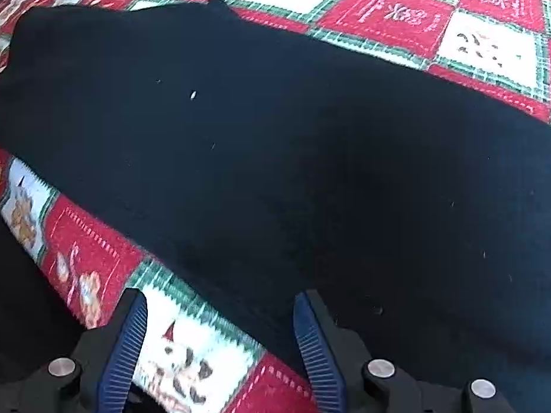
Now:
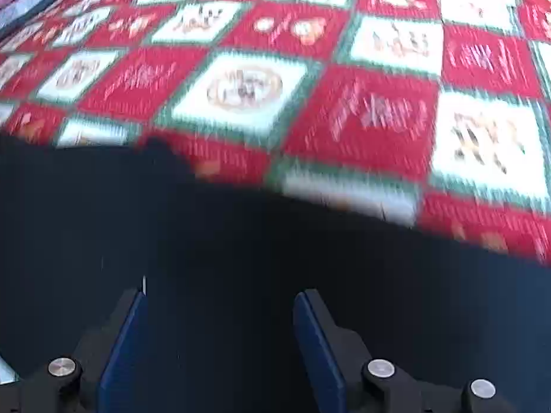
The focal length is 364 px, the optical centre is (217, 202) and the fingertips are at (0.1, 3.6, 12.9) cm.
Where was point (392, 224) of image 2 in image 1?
[403, 67]
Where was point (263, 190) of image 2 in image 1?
[300, 34]
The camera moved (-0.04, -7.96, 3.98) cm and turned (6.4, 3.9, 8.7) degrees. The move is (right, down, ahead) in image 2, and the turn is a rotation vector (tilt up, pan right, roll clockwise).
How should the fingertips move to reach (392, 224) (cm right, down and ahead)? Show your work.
Match in image 1: (403, 67)
Lens distortion: too large to triangulate
Depth by eye: about 14.9 cm
Right of the camera: about 7.8 cm
Down from the camera: about 1.0 cm
Offset = (right, down, depth) - fingertips = (7.8, 1.0, 14.9) - (0.1, 3.6, 12.9) = (7.7, -2.6, 2.0) cm
Between the fingers? no
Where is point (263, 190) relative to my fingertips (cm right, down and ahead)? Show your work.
Match in image 1: (300, 34)
Lens distortion: too large to triangulate
Depth by eye: about 17.8 cm
Right of the camera = (x - centre x) * depth / focal length = (263 - 217) * 17.8 / 364 = 2.2 cm
Down from the camera = (y - centre y) * depth / focal length = (190 - 202) * 17.8 / 364 = -0.6 cm
Offset = (right, down, depth) - fingertips = (2.2, -0.6, 17.8) - (0.1, 3.6, 12.9) = (2.1, -4.2, 4.9) cm
Between the fingers? no
